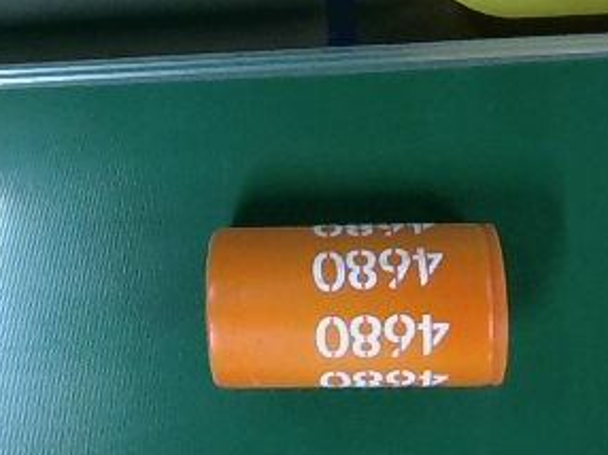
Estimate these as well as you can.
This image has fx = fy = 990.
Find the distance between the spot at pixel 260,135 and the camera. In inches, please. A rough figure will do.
Depth: 11 inches.
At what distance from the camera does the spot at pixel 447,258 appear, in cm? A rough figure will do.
Somewhere near 27 centimeters.
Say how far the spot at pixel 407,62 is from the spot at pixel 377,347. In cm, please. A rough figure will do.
I get 8 centimeters.
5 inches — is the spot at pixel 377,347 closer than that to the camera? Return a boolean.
False
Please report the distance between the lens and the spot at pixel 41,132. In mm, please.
Its depth is about 289 millimeters.
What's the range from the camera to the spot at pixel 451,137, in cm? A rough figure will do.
Its depth is about 29 centimeters.
